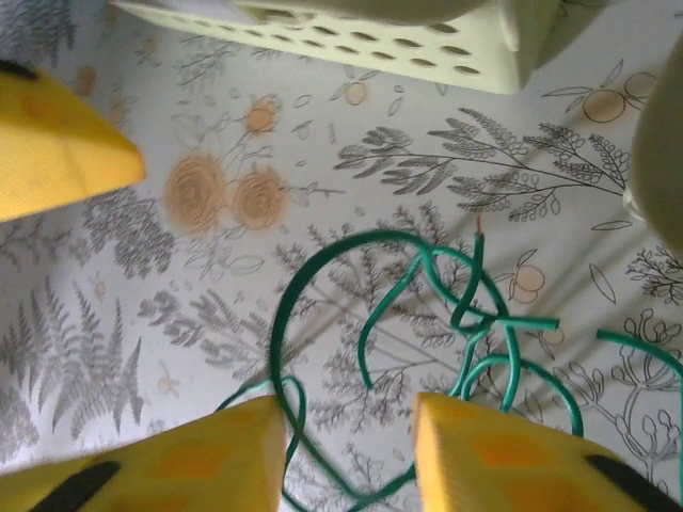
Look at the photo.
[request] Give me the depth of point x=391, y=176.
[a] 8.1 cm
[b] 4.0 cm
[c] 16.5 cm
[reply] c
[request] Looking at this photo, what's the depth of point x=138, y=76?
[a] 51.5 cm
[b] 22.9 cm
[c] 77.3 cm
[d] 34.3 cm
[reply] b
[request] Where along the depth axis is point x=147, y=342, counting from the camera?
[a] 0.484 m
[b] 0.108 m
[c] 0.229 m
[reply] c
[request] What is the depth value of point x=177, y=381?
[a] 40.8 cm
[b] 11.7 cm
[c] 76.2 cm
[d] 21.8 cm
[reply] d
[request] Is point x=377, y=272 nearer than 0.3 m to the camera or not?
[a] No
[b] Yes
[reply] b
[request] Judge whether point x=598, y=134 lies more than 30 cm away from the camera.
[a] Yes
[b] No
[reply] b
